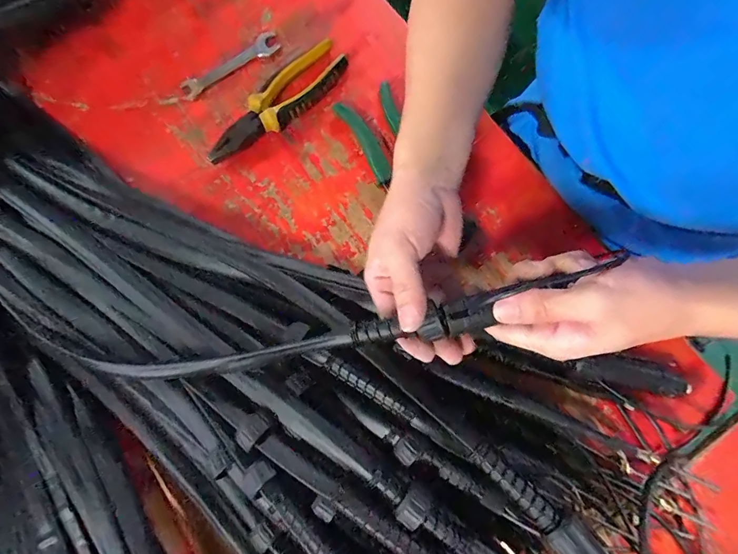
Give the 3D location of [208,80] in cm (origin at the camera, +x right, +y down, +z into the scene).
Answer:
(-19.8, -24.1, 47.3)

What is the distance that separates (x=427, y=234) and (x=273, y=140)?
25.2cm

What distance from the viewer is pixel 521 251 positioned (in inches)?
16.87

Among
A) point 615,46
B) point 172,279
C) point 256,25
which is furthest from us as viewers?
point 256,25

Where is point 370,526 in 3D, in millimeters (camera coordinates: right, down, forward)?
(1, 186, 287)

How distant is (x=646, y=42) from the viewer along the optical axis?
12.15 inches

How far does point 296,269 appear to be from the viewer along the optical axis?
1.311ft

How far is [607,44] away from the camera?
32.0 centimetres

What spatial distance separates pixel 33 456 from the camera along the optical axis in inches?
14.18

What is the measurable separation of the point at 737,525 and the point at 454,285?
0.34 metres

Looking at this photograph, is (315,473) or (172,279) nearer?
(315,473)

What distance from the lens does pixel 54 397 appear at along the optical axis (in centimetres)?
36.6

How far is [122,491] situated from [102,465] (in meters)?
0.03

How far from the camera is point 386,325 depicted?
0.30m

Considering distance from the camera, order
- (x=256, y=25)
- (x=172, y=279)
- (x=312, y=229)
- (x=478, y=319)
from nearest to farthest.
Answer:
1. (x=478, y=319)
2. (x=172, y=279)
3. (x=312, y=229)
4. (x=256, y=25)

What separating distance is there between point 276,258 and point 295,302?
0.07 m

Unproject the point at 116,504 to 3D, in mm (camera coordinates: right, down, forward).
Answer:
(-240, 215, 365)

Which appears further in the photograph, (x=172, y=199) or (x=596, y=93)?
(x=172, y=199)

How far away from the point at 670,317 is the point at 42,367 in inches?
20.57

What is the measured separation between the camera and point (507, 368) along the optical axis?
1.216ft

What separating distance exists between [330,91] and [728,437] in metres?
0.56

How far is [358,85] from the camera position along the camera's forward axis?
469 millimetres

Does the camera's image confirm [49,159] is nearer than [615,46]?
No
